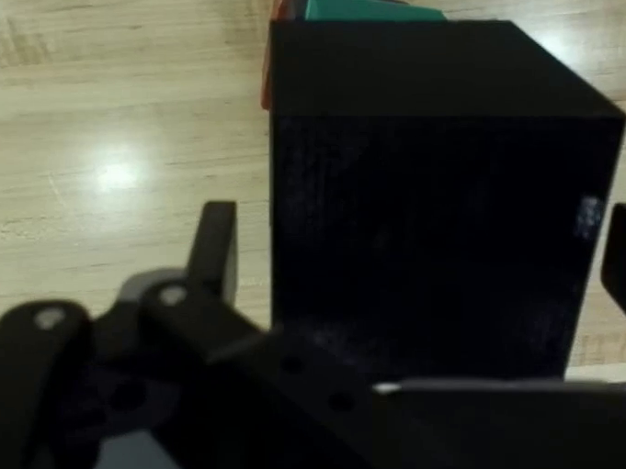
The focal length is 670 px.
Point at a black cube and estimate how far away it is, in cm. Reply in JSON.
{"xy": [448, 137], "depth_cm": 12.8}
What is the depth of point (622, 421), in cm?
8.9
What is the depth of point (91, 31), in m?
0.33
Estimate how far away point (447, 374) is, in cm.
15.3
